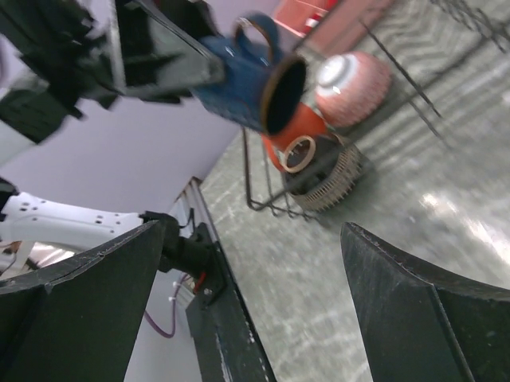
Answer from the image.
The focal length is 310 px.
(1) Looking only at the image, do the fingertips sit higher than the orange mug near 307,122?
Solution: no
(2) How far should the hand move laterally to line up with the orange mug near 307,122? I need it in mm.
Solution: right by 71 mm
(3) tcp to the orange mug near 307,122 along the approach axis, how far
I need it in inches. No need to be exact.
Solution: about 11 in
